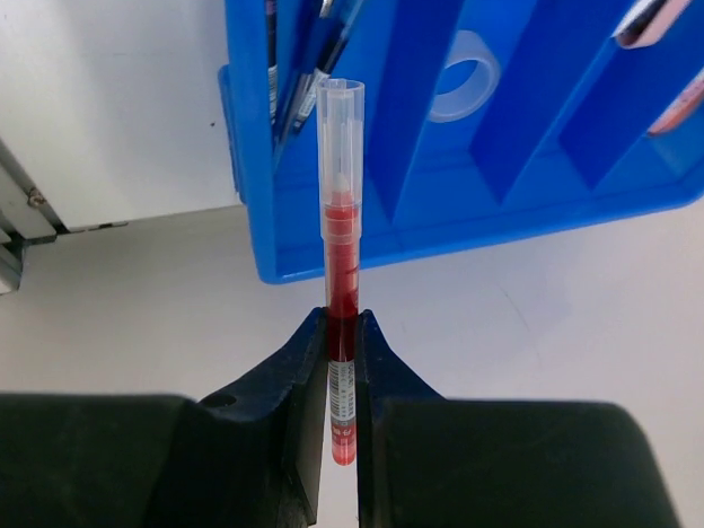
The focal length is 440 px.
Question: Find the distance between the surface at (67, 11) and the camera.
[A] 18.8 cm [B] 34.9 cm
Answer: A

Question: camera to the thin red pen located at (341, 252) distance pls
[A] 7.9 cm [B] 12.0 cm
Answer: B

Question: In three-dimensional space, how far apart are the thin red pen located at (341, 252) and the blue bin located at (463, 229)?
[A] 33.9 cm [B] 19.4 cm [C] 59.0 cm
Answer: B

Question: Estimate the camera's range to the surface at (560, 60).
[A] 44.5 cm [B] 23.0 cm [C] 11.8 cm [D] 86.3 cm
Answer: B

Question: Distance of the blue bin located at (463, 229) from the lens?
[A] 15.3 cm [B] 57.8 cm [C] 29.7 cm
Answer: C

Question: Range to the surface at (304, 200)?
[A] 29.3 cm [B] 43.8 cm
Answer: A

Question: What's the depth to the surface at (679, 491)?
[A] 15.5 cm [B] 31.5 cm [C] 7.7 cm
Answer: B

